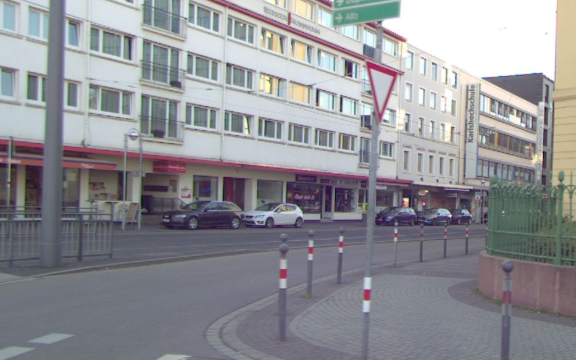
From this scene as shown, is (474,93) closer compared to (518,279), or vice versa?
(518,279)

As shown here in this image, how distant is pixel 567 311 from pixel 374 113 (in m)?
4.03

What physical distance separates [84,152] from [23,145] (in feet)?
9.69

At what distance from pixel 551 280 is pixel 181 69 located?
101ft

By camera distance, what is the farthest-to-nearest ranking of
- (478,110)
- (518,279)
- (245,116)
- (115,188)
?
(478,110), (245,116), (115,188), (518,279)

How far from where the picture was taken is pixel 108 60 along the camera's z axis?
1279 inches

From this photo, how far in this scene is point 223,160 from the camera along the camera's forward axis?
3627cm

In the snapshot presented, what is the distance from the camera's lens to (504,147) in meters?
75.7

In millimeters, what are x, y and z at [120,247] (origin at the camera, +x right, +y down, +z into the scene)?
(-4133, 1646, 15775)

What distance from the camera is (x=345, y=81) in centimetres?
4846

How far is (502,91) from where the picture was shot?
75163 mm

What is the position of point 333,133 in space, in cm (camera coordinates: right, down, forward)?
(363, -347, 4727)

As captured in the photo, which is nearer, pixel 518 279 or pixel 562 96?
pixel 518 279

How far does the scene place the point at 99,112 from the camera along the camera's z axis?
32015 millimetres

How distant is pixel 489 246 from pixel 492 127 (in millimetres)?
67301

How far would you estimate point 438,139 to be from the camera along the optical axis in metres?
61.2

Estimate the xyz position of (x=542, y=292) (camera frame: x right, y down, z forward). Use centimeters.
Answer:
(345, 146, 786)

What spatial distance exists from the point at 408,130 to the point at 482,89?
18730mm

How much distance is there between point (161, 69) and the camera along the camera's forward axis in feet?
116

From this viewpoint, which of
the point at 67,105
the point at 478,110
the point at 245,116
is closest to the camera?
the point at 67,105

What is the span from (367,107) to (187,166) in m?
31.5

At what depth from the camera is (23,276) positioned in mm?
10019

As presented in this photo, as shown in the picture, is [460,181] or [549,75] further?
[460,181]
